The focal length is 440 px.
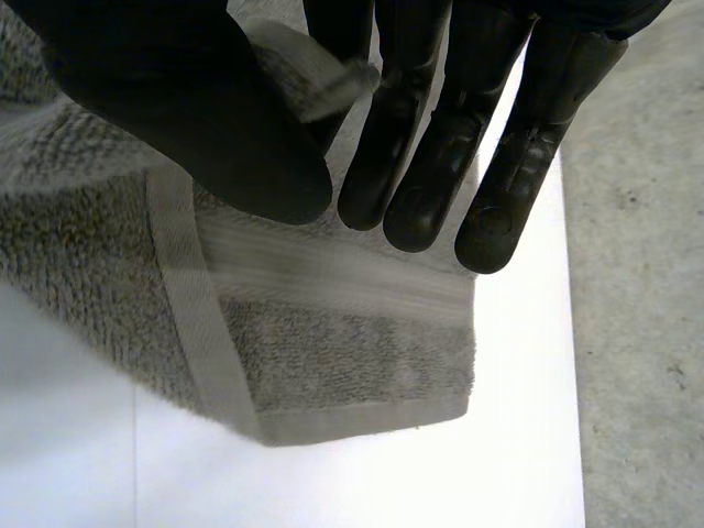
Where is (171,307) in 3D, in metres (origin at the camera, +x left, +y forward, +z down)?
(0.065, 0.158, 0.017)

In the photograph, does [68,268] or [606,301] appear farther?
[606,301]

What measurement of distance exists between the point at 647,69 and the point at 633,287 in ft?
0.850

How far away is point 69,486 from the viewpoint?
0.450ft

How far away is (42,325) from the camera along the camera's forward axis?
0.439 feet

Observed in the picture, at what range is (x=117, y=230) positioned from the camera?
0.480 ft

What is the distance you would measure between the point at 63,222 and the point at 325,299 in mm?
114

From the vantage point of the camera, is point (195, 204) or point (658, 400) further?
point (658, 400)

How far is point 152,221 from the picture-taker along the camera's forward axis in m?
0.155

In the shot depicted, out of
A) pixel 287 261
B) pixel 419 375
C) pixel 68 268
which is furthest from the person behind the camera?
pixel 419 375

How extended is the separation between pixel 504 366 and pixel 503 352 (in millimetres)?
13

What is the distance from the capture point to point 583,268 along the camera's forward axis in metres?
0.553

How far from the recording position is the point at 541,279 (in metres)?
0.484

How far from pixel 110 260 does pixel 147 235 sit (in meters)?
0.015

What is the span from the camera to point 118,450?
5.86 inches

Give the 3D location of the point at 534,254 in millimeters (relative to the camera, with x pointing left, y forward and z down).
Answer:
(-202, 471, -6)

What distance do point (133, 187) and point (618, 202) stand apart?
21.88 inches

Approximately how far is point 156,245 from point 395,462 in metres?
0.191

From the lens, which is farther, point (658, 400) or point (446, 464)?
point (658, 400)

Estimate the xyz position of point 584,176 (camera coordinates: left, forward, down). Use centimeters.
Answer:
(-30.4, 55.3, -10.8)

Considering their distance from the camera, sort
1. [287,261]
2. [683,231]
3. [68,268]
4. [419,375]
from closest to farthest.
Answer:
[68,268] → [287,261] → [419,375] → [683,231]

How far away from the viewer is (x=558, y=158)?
1.858 feet

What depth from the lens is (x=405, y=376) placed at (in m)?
0.254
